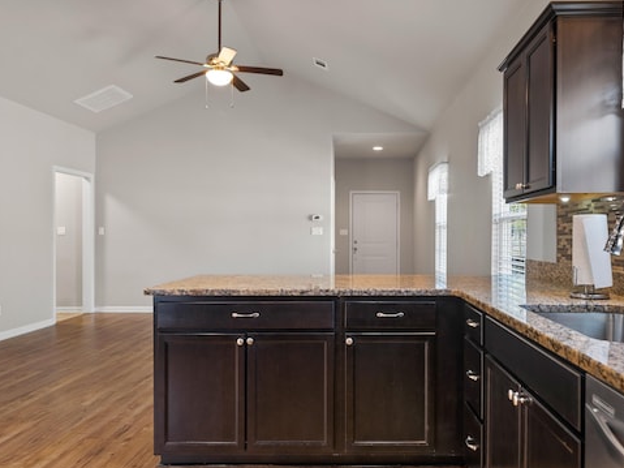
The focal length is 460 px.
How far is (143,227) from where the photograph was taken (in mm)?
6977

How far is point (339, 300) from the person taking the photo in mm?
2256

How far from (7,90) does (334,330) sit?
4840mm

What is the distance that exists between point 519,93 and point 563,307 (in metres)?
1.10

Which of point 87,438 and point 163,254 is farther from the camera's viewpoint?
point 163,254

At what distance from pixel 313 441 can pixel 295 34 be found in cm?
422

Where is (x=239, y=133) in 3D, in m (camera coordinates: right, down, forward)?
(-1.06, -1.47, 6.88)

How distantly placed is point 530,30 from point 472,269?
2.74 meters

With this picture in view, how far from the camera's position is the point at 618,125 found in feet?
6.07

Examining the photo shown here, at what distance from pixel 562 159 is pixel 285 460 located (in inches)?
74.9

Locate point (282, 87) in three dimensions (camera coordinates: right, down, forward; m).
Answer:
(-0.43, -2.14, 6.82)

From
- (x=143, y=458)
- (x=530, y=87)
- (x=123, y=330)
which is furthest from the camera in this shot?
(x=123, y=330)

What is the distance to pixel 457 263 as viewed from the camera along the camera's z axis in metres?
4.94

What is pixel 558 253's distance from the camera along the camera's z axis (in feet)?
8.32

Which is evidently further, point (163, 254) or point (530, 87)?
point (163, 254)

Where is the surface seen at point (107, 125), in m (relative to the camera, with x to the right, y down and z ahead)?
(-2.94, -1.56, 6.89)

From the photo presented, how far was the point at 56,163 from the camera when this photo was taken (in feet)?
20.2

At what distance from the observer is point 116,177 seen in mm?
6991

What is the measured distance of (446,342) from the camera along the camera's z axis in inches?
86.9

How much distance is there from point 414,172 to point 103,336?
591 centimetres

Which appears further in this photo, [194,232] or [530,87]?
[194,232]

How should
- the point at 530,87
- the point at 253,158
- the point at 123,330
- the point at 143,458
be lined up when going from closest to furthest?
the point at 530,87 → the point at 143,458 → the point at 123,330 → the point at 253,158

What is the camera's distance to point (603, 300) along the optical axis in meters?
1.83
